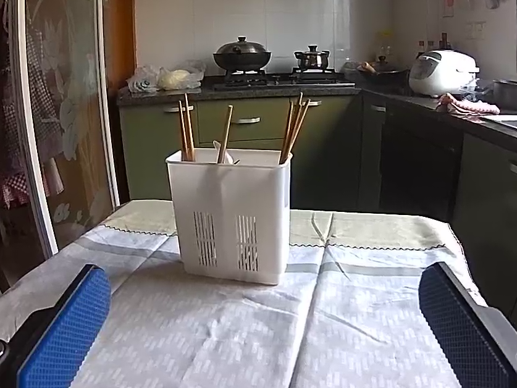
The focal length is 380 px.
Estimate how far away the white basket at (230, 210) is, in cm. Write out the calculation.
Real size ≈ 14.1 cm
Edges: (174, 215), (289, 216)
Size in the image = sqrt((289 - 174)^2 + (216 - 215)^2) = 115 px
Depth = focal length * real size / size in the image = 380 * 14.1 / 115 = 46.6 cm
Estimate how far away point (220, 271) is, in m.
0.471
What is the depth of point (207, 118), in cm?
188.7
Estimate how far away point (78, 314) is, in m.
0.090
